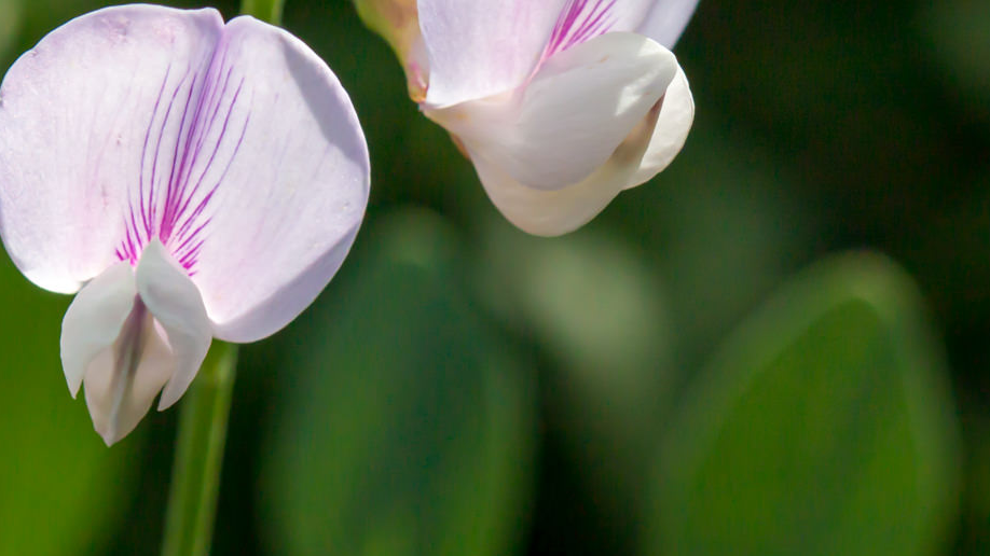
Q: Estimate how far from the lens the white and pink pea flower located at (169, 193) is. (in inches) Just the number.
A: 5.1
